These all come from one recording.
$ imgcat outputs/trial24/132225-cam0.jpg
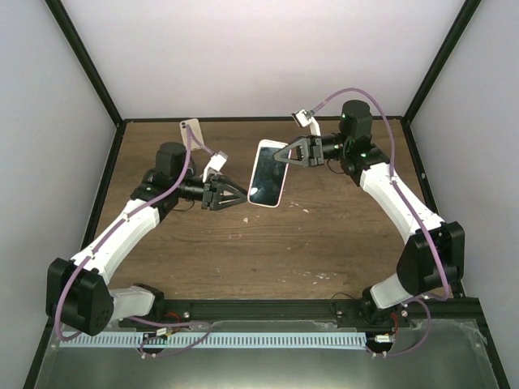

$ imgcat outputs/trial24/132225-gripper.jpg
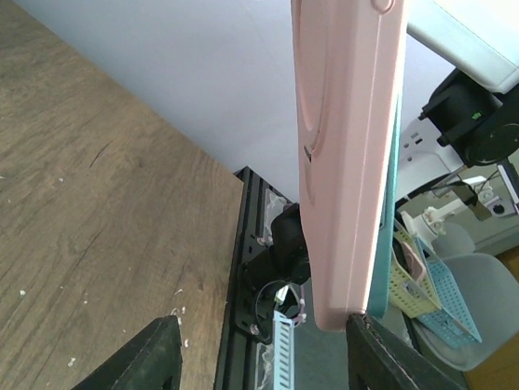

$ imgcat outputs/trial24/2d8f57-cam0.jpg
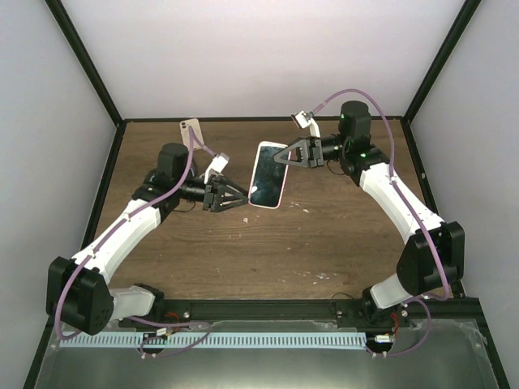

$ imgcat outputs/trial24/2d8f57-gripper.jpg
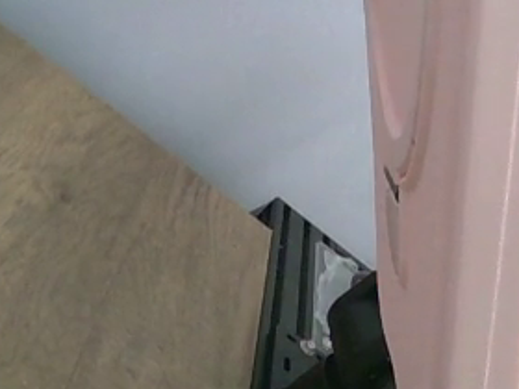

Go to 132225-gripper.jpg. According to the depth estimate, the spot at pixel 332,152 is three inches from the camera.
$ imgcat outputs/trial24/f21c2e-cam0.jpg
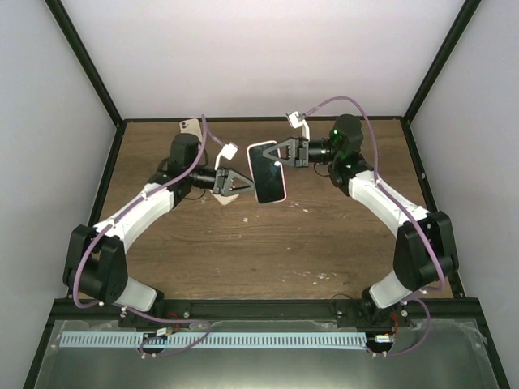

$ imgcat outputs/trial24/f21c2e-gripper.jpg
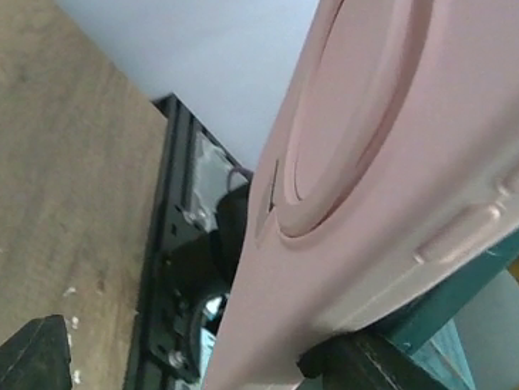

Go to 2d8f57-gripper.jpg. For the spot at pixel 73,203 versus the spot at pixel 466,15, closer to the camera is the spot at pixel 466,15.
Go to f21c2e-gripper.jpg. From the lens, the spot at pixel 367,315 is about three inches away.
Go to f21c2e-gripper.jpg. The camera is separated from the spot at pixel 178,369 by twenty inches.
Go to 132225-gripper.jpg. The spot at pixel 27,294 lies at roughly thirteen inches from the camera.
